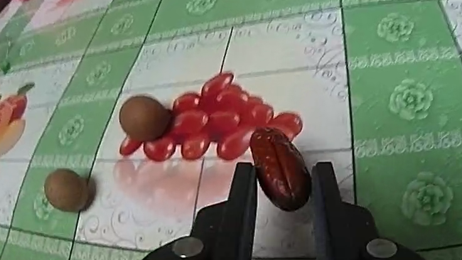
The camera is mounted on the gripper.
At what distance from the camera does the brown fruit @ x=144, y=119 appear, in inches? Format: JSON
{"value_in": 7}
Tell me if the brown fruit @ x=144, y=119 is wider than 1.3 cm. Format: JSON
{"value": true}
